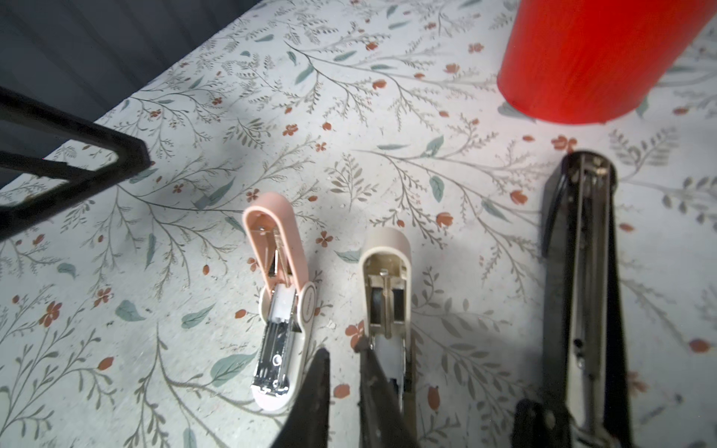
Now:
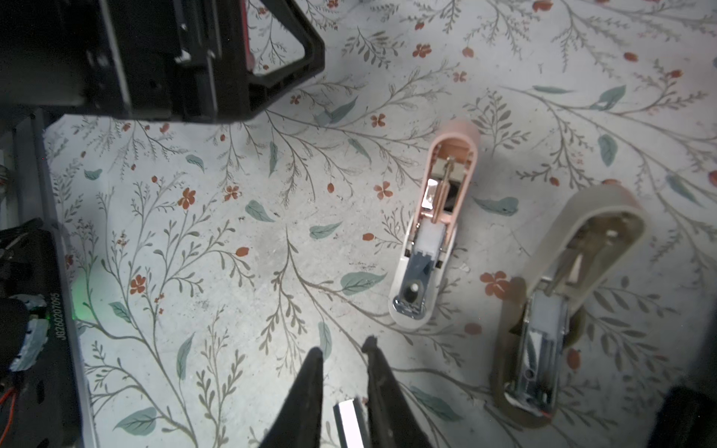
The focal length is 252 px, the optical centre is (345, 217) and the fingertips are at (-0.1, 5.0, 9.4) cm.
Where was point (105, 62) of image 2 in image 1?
out of view
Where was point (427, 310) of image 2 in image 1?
[290, 383]
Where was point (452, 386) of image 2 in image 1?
out of view
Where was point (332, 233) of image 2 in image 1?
[204, 319]
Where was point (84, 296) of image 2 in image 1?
out of view
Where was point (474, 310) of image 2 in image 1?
[341, 369]
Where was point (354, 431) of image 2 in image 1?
out of view
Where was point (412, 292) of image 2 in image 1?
[274, 366]
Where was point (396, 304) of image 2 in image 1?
[257, 385]
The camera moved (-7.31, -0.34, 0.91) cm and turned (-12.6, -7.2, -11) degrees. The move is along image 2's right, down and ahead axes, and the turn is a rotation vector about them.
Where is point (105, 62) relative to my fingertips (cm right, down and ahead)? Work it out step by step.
Same point in image 1: out of view, so can't triangulate
Depth by eye ≈ 8.5 cm
Right of the camera ≈ -8.1 cm
Down from the camera ≈ -4.9 cm
From the fingertips = (right, down, depth) - fingertips = (-8.1, -4.9, 8.5) - (-0.1, 5.0, 9.4) = (-8.0, -9.9, -0.9) cm
Between the fingers? no
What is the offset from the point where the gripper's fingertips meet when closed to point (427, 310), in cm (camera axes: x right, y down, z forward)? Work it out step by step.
Same point in image 1: (290, 383)
Lens distortion: small
Without the rotation = (290, 383) rotated by (12.6, 7.2, 11) degrees = (304, 301)
Disparity in x = 304 - 427 = -123 px
Pixels from centre = 304 - 345 = -41 px
Depth = (focal length · move right - pixels from centre · move ahead) / disparity = (252 · (-7.31) - (-41) · 0.91) / (-123) = (-1842.12 - (-37.31)) / (-123) = -1804.81 / (-123) = 14.7 cm
Right of the camera ≈ 4.8 cm
Down from the camera ≈ 5.0 cm
From the fingertips = (right, down, depth) - fingertips = (4.8, 5.0, 14.7) - (-0.1, 5.0, 9.4) = (4.9, 0.0, 5.3) cm
Between the fingers? no
